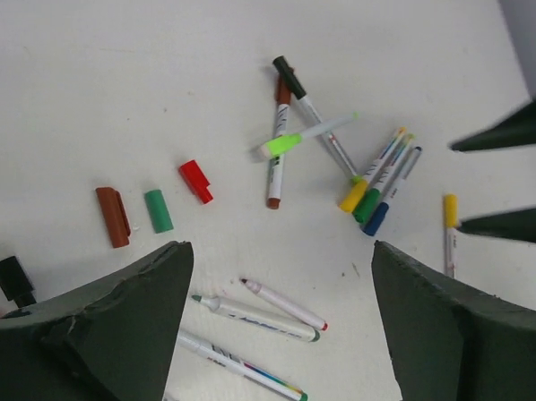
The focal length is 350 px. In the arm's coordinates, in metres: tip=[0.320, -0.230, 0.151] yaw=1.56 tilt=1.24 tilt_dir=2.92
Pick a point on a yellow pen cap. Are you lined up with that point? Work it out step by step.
Yellow pen cap: at (450, 200)
Going straight down, the gripper lands at: (190, 277)
Offset right in the picture ~ 0.302 m
Offset up in the picture ~ 0.108 m
Picture right, in the arm's axes = (cos(yaw), sin(yaw)) = (cos(1.56), sin(1.56)) = (0.011, 1.000)
Picture up, in the arm's axes = (-sin(yaw), cos(yaw)) = (-1.000, 0.011)
Move = offset right * picture right + offset up * picture up = 0.302 * (0.011, 1.000) + 0.108 * (-1.000, 0.011) = (-0.105, 0.303) m
New position = tip + move = (0.320, -0.230) + (-0.105, 0.303) = (0.215, 0.073) m
Distance to move = sqrt((-0.105)**2 + 0.303**2) = 0.321 m
Lined up (within 0.02 m)? 0.321 >= 0.02, so no
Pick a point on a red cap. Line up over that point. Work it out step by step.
Red cap: at (191, 172)
Going straight down, the gripper lands at: (190, 277)
Offset right in the picture ~ -0.010 m
Offset up in the picture ~ 0.076 m
Picture right, in the arm's axes = (cos(yaw), sin(yaw)) = (cos(1.56), sin(1.56)) = (0.011, 1.000)
Picture up, in the arm's axes = (-sin(yaw), cos(yaw)) = (-1.000, 0.011)
Move = offset right * picture right + offset up * picture up = -0.010 * (0.011, 1.000) + 0.076 * (-1.000, 0.011) = (-0.076, -0.009) m
New position = tip + move = (0.320, -0.230) + (-0.076, -0.009) = (0.244, -0.239) m
Distance to move = sqrt((-0.076)**2 + (-0.009)**2) = 0.077 m
Lined up to begin with (within 0.02 m)? 0.077 >= 0.02, so no
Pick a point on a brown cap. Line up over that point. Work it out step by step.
Brown cap: at (282, 92)
Going straight down, the gripper lands at: (190, 277)
Offset right in the picture ~ 0.067 m
Offset up in the picture ~ 0.173 m
Picture right, in the arm's axes = (cos(yaw), sin(yaw)) = (cos(1.56), sin(1.56)) = (0.011, 1.000)
Picture up, in the arm's axes = (-sin(yaw), cos(yaw)) = (-1.000, 0.011)
Move = offset right * picture right + offset up * picture up = 0.067 * (0.011, 1.000) + 0.173 * (-1.000, 0.011) = (-0.172, 0.069) m
New position = tip + move = (0.320, -0.230) + (-0.172, 0.069) = (0.148, -0.161) m
Distance to move = sqrt((-0.172)**2 + 0.069**2) = 0.185 m
Lined up to begin with (within 0.02 m)? 0.185 >= 0.02, so no
